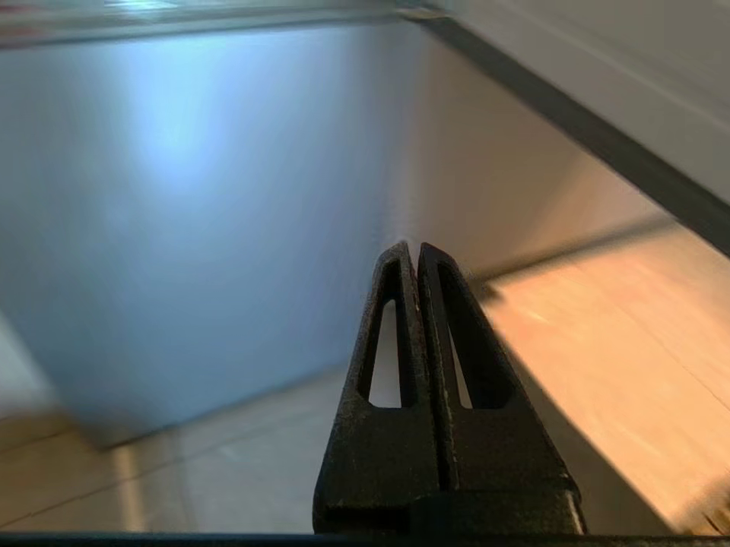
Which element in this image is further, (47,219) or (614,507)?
(614,507)

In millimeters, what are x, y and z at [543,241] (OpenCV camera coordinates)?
(462, -85, 1276)

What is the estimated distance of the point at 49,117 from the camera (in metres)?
0.532

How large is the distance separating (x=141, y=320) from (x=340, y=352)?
0.433m

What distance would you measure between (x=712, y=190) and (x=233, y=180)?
0.554 meters

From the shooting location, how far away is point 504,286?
4.447 ft

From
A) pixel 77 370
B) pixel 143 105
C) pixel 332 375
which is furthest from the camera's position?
pixel 332 375

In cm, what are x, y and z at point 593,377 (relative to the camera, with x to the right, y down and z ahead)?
(53.8, 24.6, 115.4)

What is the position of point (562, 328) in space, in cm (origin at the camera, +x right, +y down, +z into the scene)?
(50.4, 14.0, 125.7)

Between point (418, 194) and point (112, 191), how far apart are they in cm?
53.6

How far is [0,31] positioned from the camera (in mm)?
471

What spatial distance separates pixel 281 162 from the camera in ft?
2.271

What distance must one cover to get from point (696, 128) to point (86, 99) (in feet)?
1.854

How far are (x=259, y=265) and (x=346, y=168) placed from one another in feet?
0.697

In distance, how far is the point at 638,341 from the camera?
4.052 ft

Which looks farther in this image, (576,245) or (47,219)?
(576,245)

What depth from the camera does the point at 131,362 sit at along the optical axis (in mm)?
831

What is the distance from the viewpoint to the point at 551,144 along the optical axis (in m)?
1.031

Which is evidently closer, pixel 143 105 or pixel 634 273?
pixel 143 105

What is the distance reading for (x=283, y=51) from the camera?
1.933ft

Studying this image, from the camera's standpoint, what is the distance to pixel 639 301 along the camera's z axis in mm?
1336

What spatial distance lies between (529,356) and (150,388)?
83.9 centimetres

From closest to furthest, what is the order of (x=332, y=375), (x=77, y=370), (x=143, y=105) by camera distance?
(x=143, y=105) → (x=77, y=370) → (x=332, y=375)
